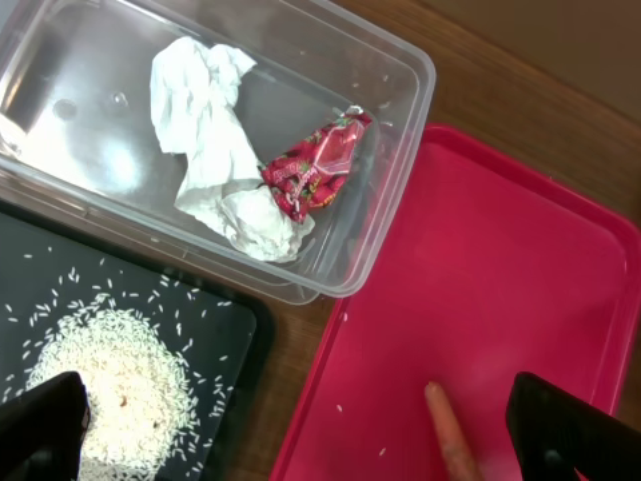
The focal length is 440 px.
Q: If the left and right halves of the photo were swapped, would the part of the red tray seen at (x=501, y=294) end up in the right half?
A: No
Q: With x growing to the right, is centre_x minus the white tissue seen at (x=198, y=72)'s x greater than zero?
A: Yes
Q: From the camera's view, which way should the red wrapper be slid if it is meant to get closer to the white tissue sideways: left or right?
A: Left
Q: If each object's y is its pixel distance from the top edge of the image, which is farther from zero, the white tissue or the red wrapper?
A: The red wrapper
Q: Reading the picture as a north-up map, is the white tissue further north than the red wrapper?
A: Yes
